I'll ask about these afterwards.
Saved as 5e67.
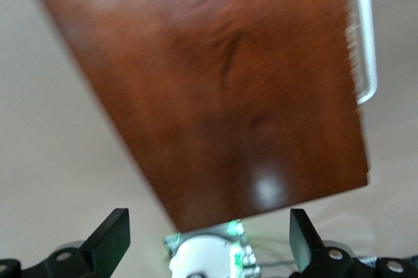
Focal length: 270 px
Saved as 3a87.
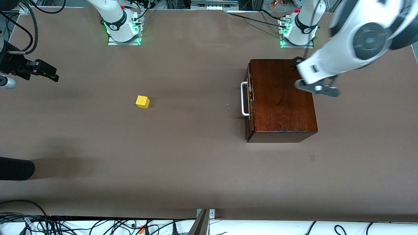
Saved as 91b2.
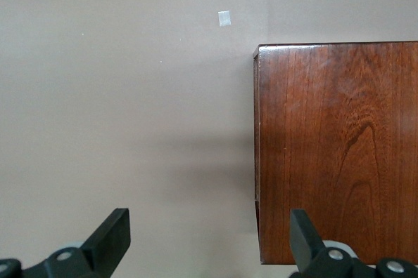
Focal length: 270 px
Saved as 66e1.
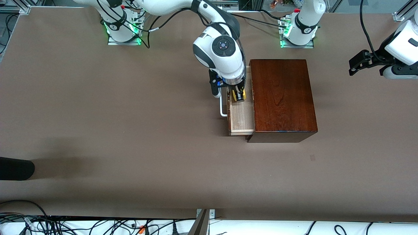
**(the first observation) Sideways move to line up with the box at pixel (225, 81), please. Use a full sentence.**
The left-right offset of the box at pixel (225, 81) with respect to the end effector is 8 millimeters to the right.

